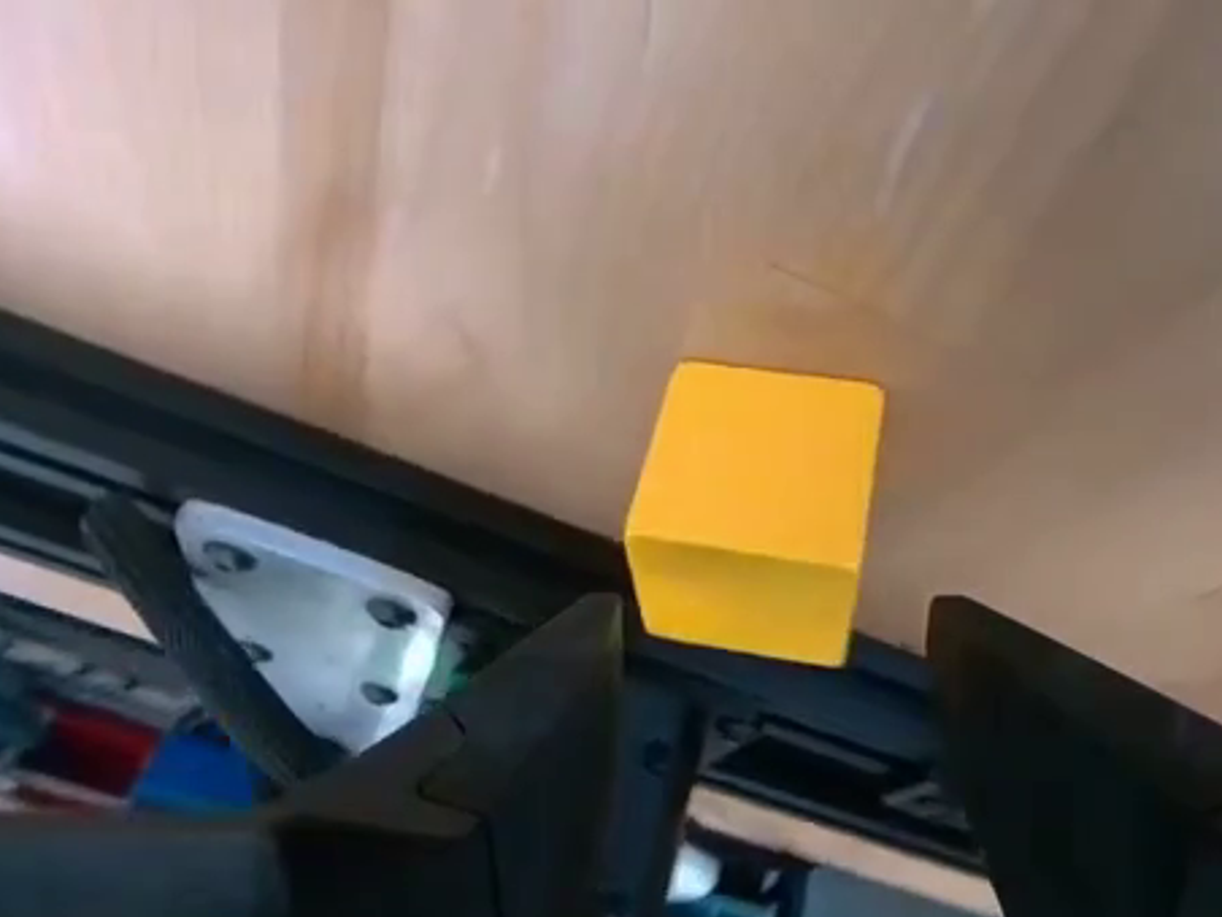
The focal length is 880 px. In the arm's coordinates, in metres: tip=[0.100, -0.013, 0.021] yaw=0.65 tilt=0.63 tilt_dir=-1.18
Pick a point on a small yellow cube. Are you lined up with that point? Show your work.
Small yellow cube: pixel (758, 509)
Spot straight below the gripper: (776, 616)
Error right in the picture: about -0.004 m
Error up in the picture: about 0.013 m
Picture right, in the arm's axes = (cos(yaw), sin(yaw)) = (cos(0.65), sin(0.65)) = (0.796, 0.605)
Picture up, in the arm's axes = (-sin(yaw), cos(yaw)) = (-0.605, 0.796)
Move = error right * picture right + error up * picture up = -0.004 * (0.796, 0.605) + 0.013 * (-0.605, 0.796) = (-0.011, 0.008) m
Goal = tip + move = (0.100, -0.013) + (-0.011, 0.008) = (0.089, -0.005) m
Distance to move = sqrt((-0.011)^2 + 0.008^2) = 0.014 m
Lined up (within 0.02 m)? 0.014 < 0.02, so yes
